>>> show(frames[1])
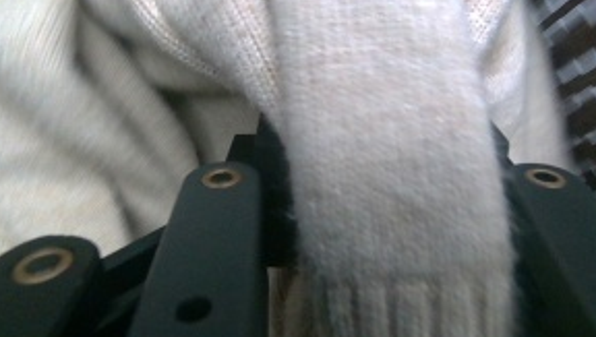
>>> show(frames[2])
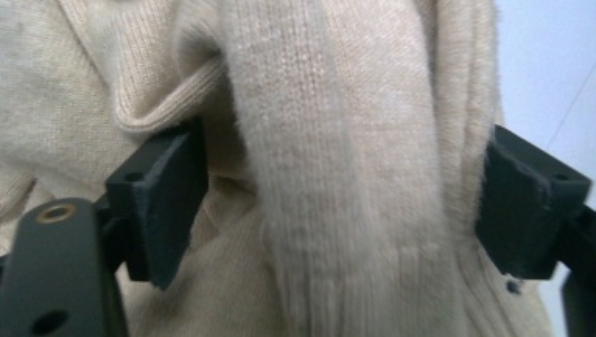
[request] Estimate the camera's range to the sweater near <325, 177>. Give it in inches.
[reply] Roughly 2.5 in.
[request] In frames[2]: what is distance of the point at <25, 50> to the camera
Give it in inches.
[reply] I'd say 3.9 in.
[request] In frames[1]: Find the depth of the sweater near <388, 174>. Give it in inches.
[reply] Its depth is about 2.9 in.
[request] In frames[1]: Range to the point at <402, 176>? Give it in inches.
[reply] 2.9 in or so.
